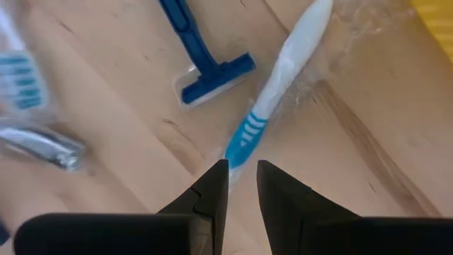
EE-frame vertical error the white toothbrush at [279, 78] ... 40 millimetres up
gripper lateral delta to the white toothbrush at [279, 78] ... 15 millimetres to the right
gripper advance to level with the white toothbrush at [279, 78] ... 14 millimetres
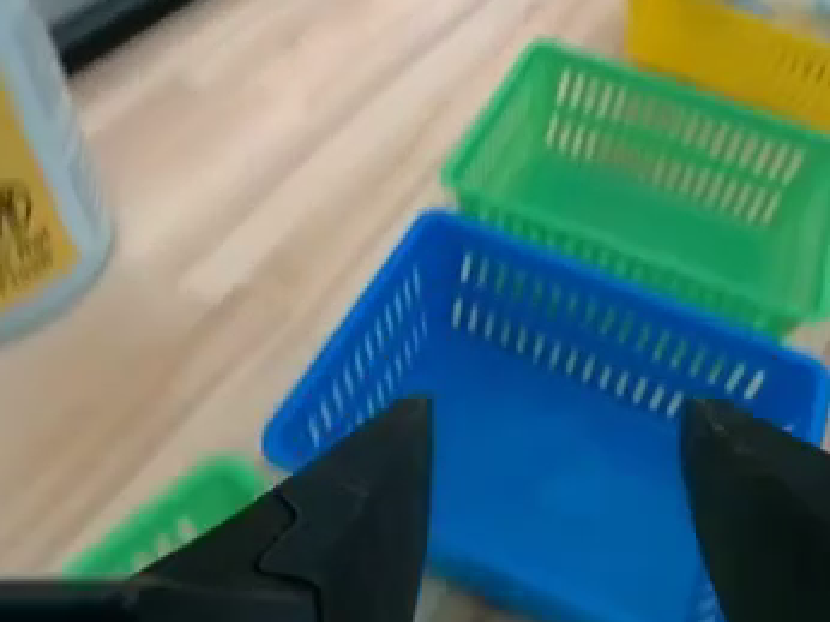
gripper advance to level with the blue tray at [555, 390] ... 179 millimetres
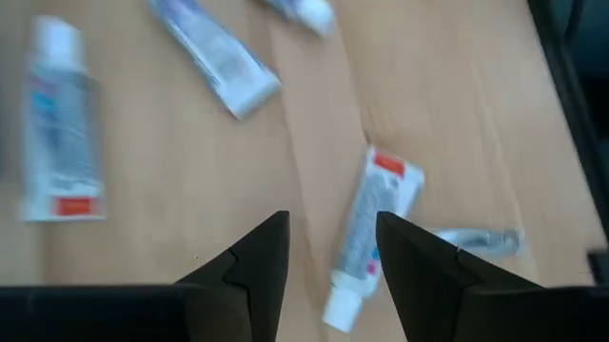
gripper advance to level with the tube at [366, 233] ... 54 millimetres
